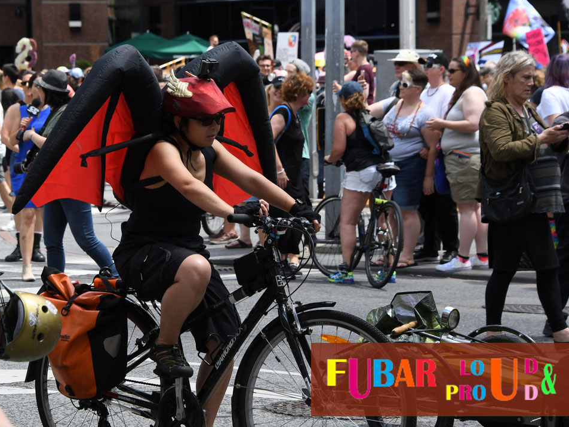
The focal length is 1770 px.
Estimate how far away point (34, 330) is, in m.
6.094
